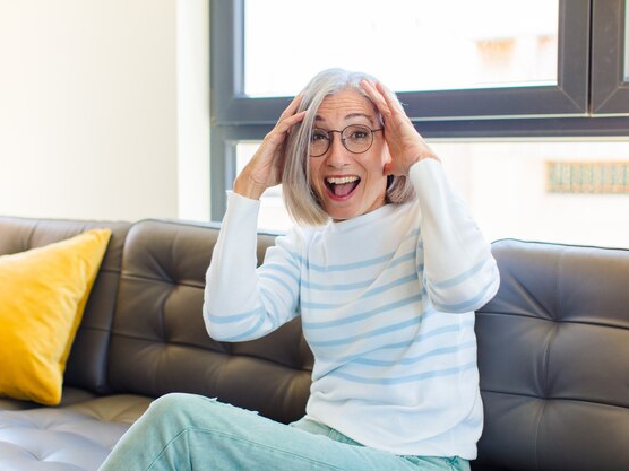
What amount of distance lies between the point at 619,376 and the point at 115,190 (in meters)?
1.83

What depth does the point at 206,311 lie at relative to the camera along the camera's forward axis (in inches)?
68.4

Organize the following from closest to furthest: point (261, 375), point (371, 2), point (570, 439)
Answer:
point (570, 439) < point (261, 375) < point (371, 2)

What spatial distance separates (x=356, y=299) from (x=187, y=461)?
47 centimetres

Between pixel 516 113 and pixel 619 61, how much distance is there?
0.92 feet

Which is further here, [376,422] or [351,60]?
[351,60]

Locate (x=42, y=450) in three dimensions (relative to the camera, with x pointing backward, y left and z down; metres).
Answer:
(-1.91, 0.61, 0.48)

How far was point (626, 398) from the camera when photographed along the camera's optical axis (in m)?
1.65

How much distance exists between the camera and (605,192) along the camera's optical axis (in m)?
2.21

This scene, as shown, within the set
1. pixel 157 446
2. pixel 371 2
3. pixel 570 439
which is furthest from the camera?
pixel 371 2

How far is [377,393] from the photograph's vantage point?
1.62 metres

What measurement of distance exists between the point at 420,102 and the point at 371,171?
29.1 inches

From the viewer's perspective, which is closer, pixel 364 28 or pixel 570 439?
pixel 570 439

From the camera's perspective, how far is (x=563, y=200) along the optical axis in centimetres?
227

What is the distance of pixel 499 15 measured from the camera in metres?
2.31

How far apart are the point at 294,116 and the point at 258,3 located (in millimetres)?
1219

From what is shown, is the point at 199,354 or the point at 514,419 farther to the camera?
the point at 199,354

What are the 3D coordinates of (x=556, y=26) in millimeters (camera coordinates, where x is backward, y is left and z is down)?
(-2212, -621, -538)

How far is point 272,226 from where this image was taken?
2815mm

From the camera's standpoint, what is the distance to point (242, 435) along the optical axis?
4.60 feet

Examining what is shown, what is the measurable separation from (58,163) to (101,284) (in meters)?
0.80

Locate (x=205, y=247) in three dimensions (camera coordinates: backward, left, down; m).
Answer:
(-2.27, 0.29, 0.03)

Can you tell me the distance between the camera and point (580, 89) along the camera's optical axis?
6.98 ft
